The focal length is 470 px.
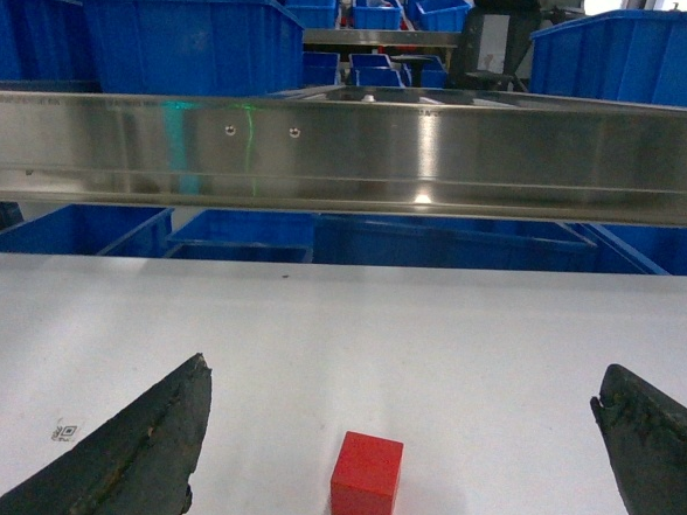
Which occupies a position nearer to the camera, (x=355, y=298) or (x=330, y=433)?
(x=330, y=433)

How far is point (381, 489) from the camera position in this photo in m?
0.240

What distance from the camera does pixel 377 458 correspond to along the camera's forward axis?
25.6cm

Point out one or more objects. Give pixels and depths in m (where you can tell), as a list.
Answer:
- magnetic block (367, 480): 0.245 m
- rail (365, 148)
- white tabletop (470, 331): 0.417 m

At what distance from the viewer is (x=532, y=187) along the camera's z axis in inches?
16.55

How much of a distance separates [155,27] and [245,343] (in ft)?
2.305

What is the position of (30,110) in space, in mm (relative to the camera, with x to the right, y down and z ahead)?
(-273, -129, 420)

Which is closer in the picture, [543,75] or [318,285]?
[318,285]

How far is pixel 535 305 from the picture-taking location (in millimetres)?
454

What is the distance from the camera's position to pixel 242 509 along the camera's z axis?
0.890 feet

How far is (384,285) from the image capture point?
47.9 cm

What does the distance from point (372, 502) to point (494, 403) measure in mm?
140

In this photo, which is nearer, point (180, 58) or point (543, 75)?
point (180, 58)

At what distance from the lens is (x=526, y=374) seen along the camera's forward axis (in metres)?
0.368

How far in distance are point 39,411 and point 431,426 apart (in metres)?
0.281

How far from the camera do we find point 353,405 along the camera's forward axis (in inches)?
13.39

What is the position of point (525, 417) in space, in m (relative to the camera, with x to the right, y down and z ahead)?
(0.132, 0.116, 0.329)

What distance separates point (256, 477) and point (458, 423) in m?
0.142
